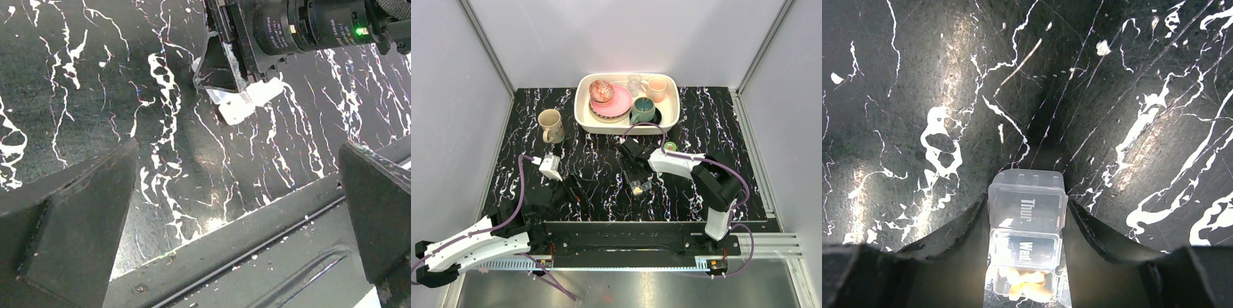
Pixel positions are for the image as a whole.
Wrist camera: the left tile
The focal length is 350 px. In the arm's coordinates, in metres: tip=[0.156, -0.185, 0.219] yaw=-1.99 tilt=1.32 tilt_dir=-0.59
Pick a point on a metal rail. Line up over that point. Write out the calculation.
Metal rail: pixel (249, 243)
Where the gripper would land: (105, 199)
Gap right in the image ≈ 0.163 m
Gap up in the image ≈ -0.034 m
Image right, in the arm's axes = (cos(yaw), sin(yaw)) = (cos(-1.99), sin(-1.99)) = (-0.407, -0.913)
Image up, in the arm's axes = (-sin(yaw), cos(yaw)) = (0.913, -0.407)
Move = gap right · image right + gap up · image up = 0.163 · (-0.407, -0.913) + (-0.034) · (0.913, -0.407) = (-0.097, -0.135) m
New position = tip + move = (0.156, -0.185) + (-0.097, -0.135) = (0.059, -0.320) m
Length of the move = √((-0.097)² + (-0.135)²) = 0.166 m
Lined up before moving (within 0.02 m)? 0.166 ≥ 0.02, so no
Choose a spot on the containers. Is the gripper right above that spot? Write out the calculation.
Containers: pixel (242, 102)
Where the gripper would land: (105, 199)
Gap right in the image ≈ 0.130 m
Gap up in the image ≈ 0.117 m
Image right, in the arm's axes = (cos(yaw), sin(yaw)) = (cos(-1.99), sin(-1.99)) = (-0.407, -0.913)
Image up, in the arm's axes = (-sin(yaw), cos(yaw)) = (0.913, -0.407)
Move = gap right · image right + gap up · image up = 0.130 · (-0.407, -0.913) + 0.117 · (0.913, -0.407) = (0.054, -0.166) m
New position = tip + move = (0.156, -0.185) + (0.054, -0.166) = (0.210, -0.351) m
Length of the move = √(0.054² + (-0.166)²) = 0.175 m
Lined up (within 0.02 m)? 0.175 ≥ 0.02, so no
